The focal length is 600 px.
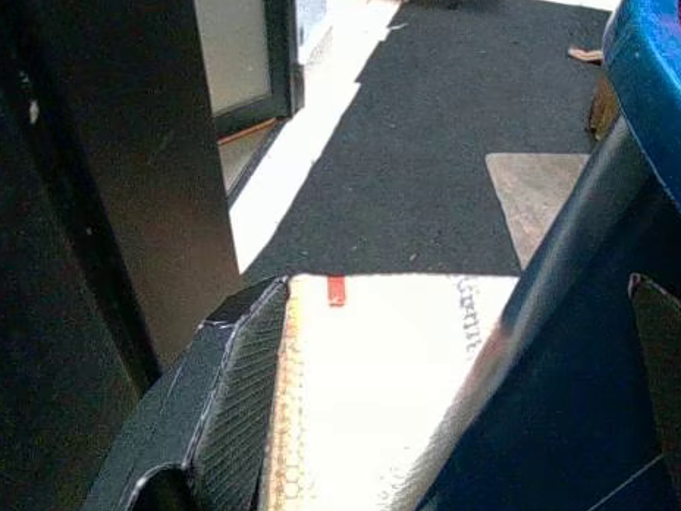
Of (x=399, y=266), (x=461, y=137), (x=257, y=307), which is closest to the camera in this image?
(x=257, y=307)

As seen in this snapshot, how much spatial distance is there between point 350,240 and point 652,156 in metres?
0.772

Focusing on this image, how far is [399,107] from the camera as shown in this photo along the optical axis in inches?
44.80

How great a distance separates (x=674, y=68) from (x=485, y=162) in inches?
37.05

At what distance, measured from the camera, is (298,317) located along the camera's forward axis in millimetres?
602

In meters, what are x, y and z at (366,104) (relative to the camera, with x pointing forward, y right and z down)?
(1.143, 0.050, -0.288)

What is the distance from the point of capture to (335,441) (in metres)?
0.518

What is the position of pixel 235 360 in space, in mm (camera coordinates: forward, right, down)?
(83, -14, 14)

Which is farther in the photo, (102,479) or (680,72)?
(680,72)

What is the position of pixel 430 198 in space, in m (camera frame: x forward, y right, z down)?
(0.946, 0.144, -0.089)

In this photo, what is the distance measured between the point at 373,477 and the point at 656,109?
0.444 meters

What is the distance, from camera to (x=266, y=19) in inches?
38.60

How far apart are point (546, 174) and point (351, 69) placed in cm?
47.8

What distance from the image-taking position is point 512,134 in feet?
3.559

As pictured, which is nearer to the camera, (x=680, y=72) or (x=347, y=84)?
(x=680, y=72)

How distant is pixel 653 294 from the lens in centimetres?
10.1

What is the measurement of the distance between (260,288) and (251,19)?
0.946 meters

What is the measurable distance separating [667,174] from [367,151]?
3.118ft

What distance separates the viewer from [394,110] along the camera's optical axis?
1.133 meters

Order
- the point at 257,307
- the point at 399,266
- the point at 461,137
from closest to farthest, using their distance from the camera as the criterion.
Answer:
the point at 257,307 → the point at 399,266 → the point at 461,137

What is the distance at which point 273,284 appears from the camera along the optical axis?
4.23 inches

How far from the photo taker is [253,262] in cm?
83.8

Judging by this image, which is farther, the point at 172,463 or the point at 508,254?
the point at 508,254
